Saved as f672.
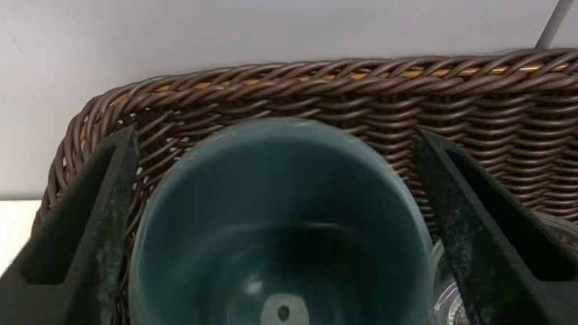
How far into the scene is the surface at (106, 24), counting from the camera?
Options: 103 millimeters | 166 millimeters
166 millimeters
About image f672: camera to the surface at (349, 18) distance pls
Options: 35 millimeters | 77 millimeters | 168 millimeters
168 millimeters
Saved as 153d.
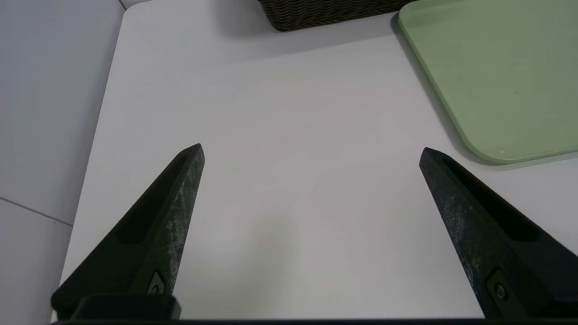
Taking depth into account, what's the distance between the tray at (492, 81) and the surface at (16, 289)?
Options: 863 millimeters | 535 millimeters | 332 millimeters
535 millimeters
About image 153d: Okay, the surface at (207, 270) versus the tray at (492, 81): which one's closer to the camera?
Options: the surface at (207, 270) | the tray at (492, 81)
the surface at (207, 270)
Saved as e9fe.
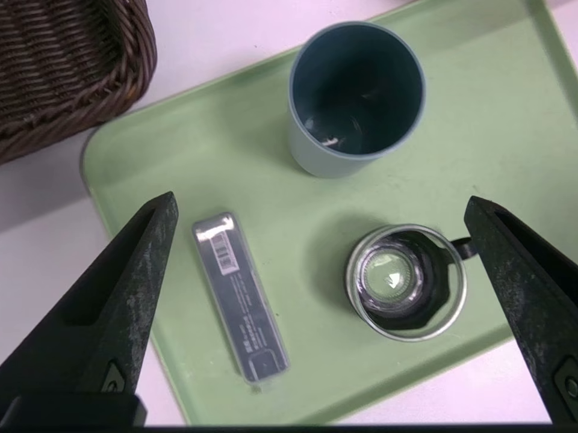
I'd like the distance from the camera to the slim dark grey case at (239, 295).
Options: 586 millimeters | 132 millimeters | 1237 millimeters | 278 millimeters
278 millimeters
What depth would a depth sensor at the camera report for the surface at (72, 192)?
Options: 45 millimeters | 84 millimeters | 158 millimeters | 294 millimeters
294 millimeters
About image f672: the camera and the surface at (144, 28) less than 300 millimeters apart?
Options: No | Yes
Yes
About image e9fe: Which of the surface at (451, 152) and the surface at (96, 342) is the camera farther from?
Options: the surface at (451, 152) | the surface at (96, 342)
the surface at (451, 152)
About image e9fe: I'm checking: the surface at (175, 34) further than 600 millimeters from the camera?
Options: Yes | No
No
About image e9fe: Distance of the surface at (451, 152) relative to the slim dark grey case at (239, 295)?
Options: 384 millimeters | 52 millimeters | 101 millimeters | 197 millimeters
197 millimeters
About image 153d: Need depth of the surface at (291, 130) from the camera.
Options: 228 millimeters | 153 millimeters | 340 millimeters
340 millimeters
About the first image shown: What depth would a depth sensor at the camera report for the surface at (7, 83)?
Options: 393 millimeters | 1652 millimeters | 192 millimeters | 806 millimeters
192 millimeters
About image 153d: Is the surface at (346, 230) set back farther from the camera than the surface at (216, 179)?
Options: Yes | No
No
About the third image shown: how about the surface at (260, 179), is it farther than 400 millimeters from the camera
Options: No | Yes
No
